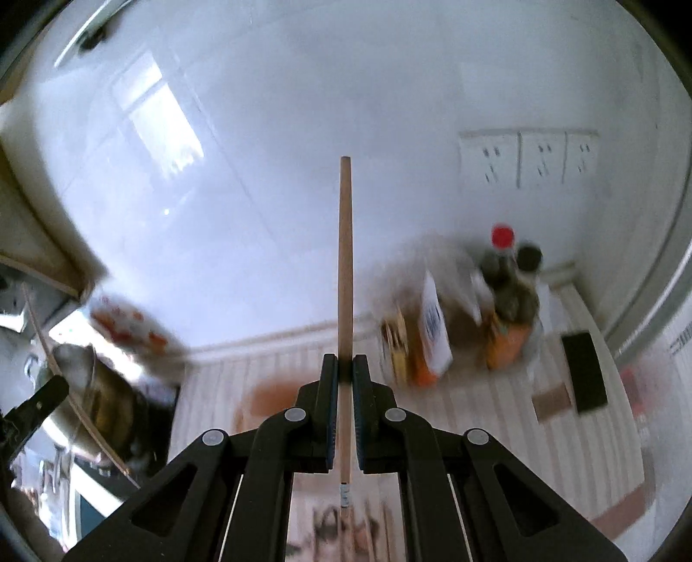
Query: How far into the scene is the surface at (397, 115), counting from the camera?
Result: 23.1 cm
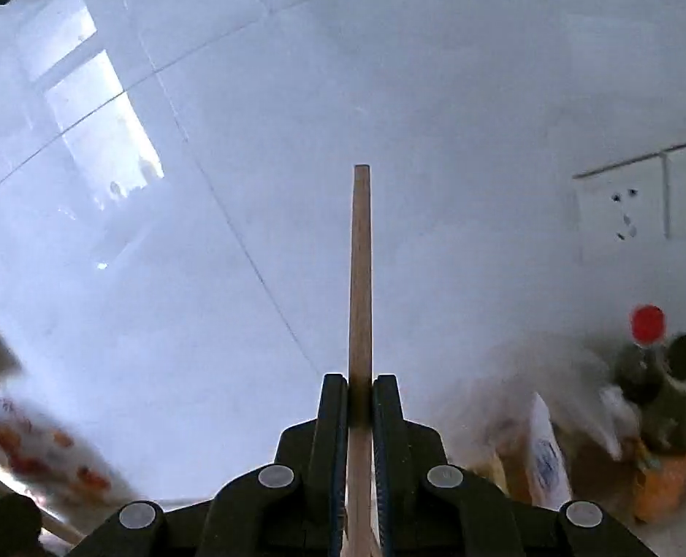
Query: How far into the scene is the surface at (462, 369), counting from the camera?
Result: 40.3 cm
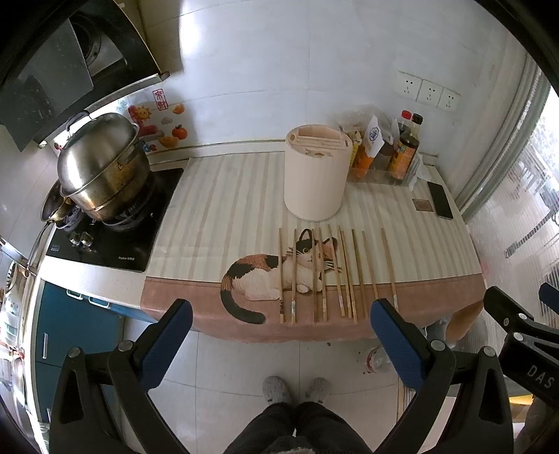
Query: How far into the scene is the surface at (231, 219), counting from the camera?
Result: 54.2 cm
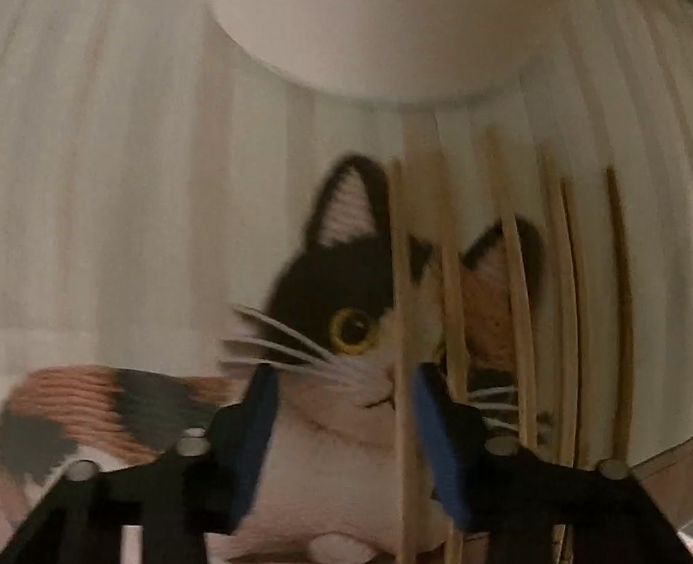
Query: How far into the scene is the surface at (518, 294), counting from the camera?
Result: 13.5 cm
